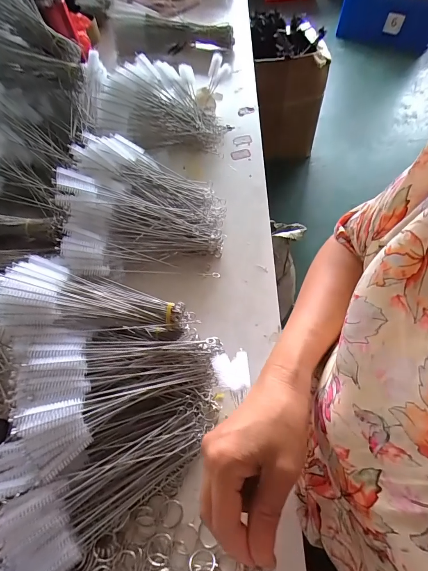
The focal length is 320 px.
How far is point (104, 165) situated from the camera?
46.4cm

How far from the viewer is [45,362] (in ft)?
1.05

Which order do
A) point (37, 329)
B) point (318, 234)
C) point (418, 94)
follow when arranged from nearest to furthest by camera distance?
point (37, 329), point (318, 234), point (418, 94)

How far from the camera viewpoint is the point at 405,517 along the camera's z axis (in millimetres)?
187

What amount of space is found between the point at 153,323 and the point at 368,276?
0.802ft

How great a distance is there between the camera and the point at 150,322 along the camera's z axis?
380 mm

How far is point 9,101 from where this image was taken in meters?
0.54

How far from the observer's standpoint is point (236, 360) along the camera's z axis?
14.39 inches

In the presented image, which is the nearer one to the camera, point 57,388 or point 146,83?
point 57,388

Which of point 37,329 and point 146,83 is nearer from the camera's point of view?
point 37,329

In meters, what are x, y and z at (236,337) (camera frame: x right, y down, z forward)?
(0.030, 0.069, 0.431)

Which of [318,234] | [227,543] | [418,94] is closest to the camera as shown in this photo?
[227,543]

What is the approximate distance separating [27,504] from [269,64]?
4.648 feet

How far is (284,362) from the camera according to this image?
0.26m

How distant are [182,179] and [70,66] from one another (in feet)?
0.91

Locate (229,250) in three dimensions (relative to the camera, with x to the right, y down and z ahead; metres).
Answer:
(0.024, -0.054, 0.497)

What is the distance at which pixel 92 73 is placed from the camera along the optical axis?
1.975 feet

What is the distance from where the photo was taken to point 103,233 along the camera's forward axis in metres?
0.45

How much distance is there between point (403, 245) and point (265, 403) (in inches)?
5.52

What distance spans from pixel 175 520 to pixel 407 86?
7.791ft

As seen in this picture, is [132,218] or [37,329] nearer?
[37,329]

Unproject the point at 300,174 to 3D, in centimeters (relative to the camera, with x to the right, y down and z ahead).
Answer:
(40.9, -52.4, 152.9)

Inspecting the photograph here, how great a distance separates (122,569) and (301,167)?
154.4cm
